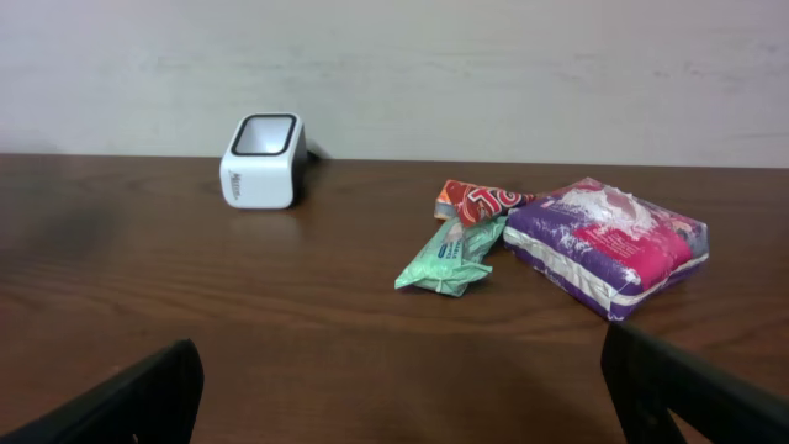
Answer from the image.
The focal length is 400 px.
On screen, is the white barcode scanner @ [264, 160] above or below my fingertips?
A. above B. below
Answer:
A. above
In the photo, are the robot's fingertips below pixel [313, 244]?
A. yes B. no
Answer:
A. yes
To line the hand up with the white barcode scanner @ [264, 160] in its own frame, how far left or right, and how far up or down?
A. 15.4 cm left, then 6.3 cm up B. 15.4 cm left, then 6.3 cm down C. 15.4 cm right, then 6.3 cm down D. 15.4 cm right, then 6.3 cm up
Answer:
B. 15.4 cm left, then 6.3 cm down
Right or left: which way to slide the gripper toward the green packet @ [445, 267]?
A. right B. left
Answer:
A. right
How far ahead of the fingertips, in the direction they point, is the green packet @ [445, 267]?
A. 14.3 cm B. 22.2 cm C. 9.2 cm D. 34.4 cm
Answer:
B. 22.2 cm
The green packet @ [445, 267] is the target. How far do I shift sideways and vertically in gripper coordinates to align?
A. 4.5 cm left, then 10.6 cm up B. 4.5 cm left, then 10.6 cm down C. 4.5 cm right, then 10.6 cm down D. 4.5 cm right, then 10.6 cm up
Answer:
C. 4.5 cm right, then 10.6 cm down
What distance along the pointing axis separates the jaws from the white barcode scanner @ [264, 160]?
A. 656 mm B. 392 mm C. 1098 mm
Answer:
B. 392 mm
